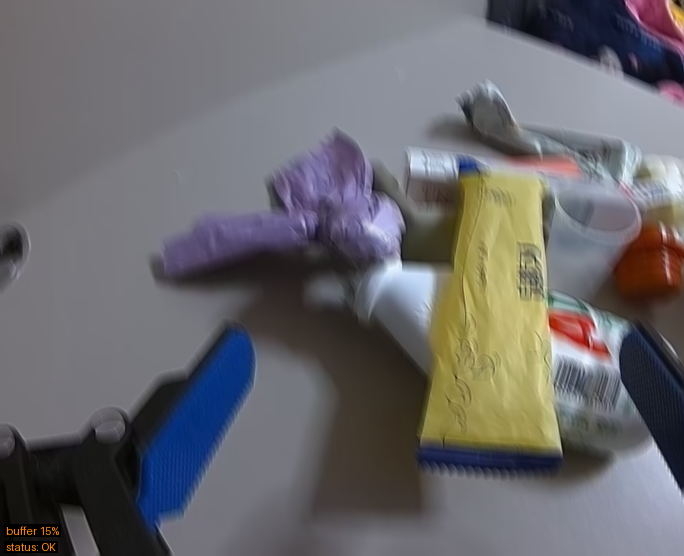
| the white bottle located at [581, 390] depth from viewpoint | 0.149 m |
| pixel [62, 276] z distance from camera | 0.246 m |
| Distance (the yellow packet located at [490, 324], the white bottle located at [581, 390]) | 0.045 m |
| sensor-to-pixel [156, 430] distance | 0.078 m |
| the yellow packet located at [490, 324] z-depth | 0.156 m |
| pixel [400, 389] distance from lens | 0.194 m |
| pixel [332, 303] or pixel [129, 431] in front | Pixel [129, 431] |
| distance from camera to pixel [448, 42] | 0.447 m |
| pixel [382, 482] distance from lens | 0.167 m |
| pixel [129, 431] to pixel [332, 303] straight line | 0.155 m |
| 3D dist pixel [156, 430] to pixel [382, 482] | 0.115 m |
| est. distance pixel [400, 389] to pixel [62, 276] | 0.215 m |
